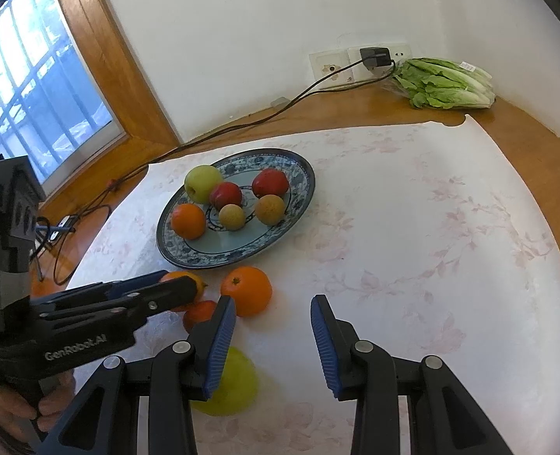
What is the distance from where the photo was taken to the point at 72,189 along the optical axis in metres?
0.46

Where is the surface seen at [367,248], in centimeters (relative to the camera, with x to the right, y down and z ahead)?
(6.6, 1.5, 17.4)

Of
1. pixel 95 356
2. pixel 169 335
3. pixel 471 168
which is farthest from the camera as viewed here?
pixel 471 168

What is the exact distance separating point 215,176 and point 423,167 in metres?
0.22

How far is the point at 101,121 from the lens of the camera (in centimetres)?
57.9

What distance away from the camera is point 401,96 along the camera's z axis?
14.38 inches

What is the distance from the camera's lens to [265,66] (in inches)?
16.60

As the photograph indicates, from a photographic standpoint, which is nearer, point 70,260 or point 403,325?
point 403,325

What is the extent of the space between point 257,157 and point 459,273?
0.25 metres

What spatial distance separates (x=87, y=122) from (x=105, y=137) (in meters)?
0.23

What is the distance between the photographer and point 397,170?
8.76 inches

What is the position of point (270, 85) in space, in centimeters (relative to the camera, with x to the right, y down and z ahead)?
(-1.9, -30.6, 45.2)

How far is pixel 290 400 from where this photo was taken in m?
0.12

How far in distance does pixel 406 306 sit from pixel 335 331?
8.0cm

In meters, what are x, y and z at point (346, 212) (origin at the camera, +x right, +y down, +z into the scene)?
(0.058, -0.013, 0.205)

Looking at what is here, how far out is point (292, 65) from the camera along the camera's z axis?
428 millimetres

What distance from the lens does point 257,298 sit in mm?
148

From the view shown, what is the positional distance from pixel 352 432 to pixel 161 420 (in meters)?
0.11

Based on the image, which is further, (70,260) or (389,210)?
(70,260)

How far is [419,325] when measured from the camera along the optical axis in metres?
0.12

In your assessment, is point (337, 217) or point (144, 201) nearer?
point (337, 217)

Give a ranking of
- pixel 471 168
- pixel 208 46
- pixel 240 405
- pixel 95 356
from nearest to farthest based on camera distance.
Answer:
1. pixel 95 356
2. pixel 240 405
3. pixel 471 168
4. pixel 208 46

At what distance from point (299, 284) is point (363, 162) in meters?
0.16
